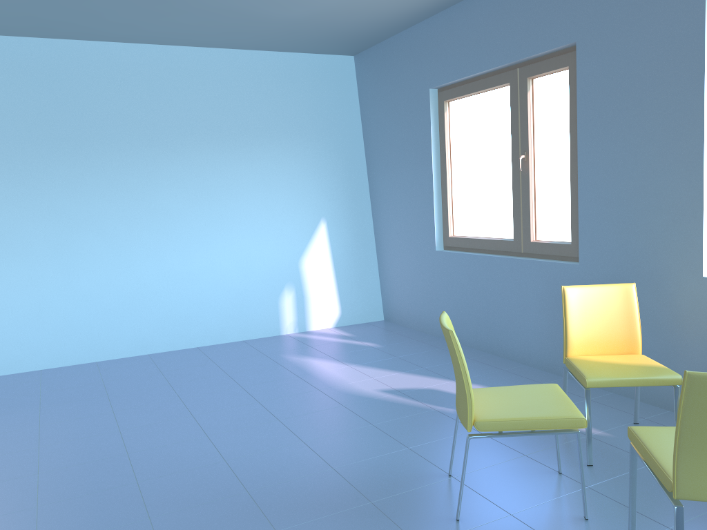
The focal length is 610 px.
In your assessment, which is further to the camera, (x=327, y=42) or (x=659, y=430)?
(x=327, y=42)

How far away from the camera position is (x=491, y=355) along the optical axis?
4.36m

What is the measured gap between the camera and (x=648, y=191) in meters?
3.12

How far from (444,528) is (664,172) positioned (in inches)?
80.6

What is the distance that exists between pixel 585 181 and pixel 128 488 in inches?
111

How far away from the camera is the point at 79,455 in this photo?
2.98m

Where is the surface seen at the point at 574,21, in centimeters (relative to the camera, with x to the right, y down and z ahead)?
(124, -137, 344)

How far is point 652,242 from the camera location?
3137 mm

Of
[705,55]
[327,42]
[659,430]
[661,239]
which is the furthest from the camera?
[327,42]

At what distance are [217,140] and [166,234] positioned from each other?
0.91 meters

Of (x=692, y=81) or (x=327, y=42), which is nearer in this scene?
(x=692, y=81)

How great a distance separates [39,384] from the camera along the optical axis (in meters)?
4.25

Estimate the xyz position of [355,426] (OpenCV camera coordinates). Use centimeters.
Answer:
(1, 84, 316)

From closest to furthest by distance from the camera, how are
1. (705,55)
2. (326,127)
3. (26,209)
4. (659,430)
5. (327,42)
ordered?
1. (659,430)
2. (705,55)
3. (26,209)
4. (327,42)
5. (326,127)

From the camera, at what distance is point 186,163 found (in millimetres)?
5065

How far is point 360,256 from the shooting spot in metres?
5.72

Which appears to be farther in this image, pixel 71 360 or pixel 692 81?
pixel 71 360

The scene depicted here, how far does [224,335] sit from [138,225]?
1143 millimetres

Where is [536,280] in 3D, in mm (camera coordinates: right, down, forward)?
(1170, 99, 3909)

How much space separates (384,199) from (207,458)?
10.6 ft

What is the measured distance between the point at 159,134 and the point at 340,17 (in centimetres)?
173

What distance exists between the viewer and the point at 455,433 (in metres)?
2.53

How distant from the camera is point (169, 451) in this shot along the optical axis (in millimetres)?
2973
